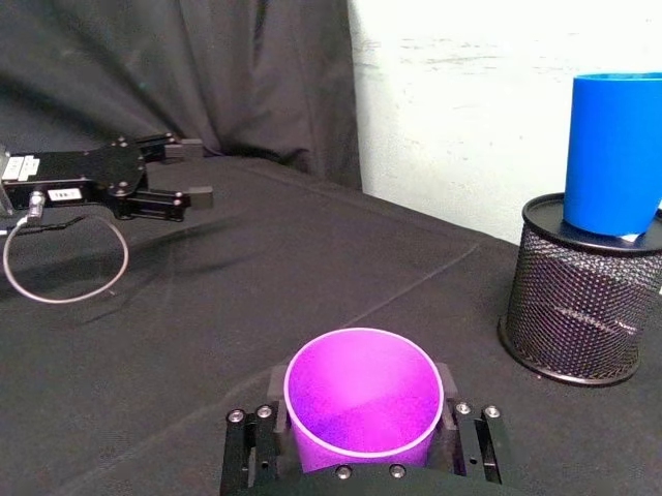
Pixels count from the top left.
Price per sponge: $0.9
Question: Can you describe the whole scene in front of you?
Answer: A bright pink-purple cup is between my gripper's fingers, above a surface covered in black cloth. On the right, a blue cup rests on a black mesh container, and on the left there is another black robotic gripper with a looped cable. Behind them are a dark curtain and a white wall.

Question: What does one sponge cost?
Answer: $0.9 per sponge

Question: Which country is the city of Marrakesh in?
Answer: Morocco

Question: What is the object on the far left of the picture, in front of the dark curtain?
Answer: It is a black robotic gripper with two fingers and a cable attached.

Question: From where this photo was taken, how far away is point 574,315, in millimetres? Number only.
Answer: 237

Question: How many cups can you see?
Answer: I can see two cups.

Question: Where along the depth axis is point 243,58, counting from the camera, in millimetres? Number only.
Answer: 719

